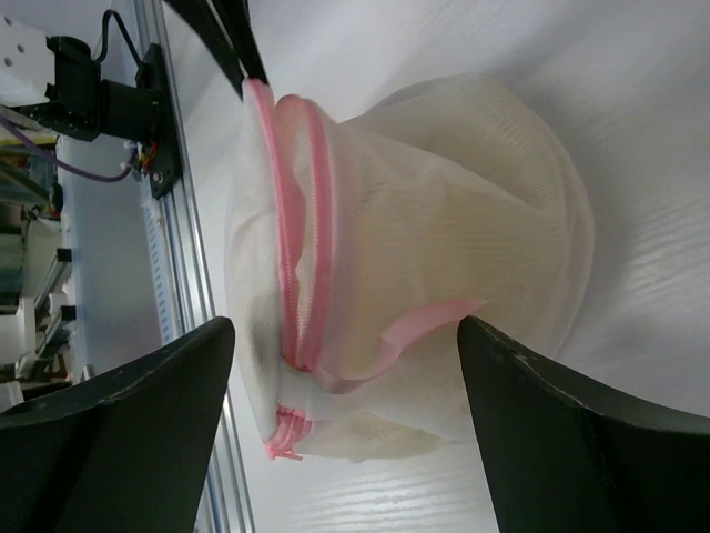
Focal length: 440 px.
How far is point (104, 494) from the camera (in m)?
0.074
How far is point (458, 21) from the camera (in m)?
0.235
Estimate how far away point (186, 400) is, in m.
0.110
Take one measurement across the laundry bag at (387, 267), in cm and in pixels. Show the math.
Actual span ≈ 14.7 cm
Edges: (225, 271), (590, 263)
Span in pixels = √((590 − 225)² + (271 − 263)²) = 365 px
